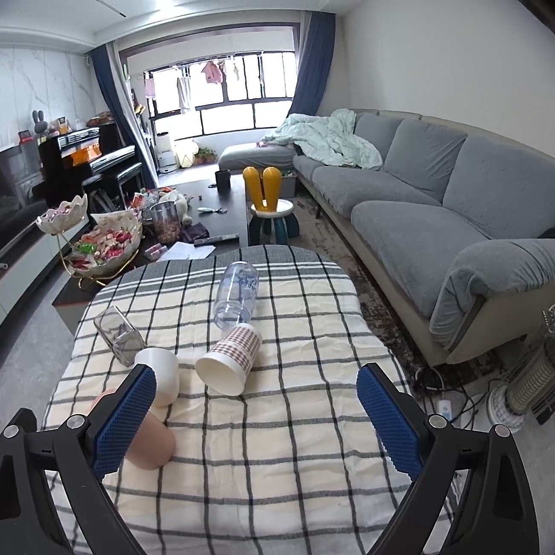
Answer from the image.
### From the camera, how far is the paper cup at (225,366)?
321 mm

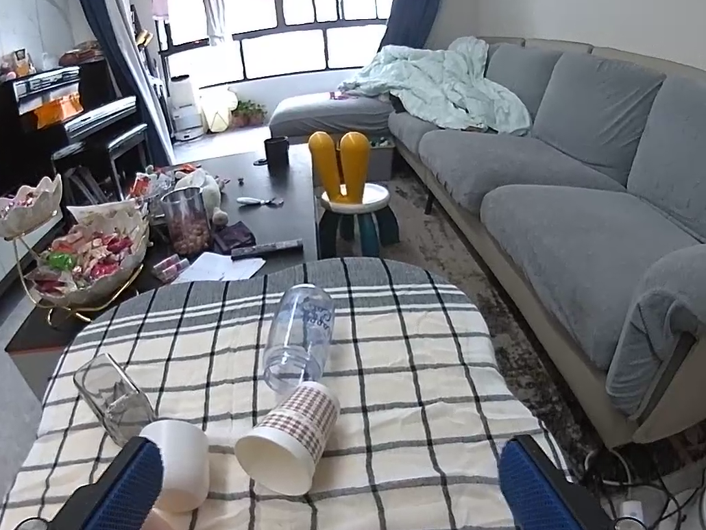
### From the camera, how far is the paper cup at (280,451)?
329 mm

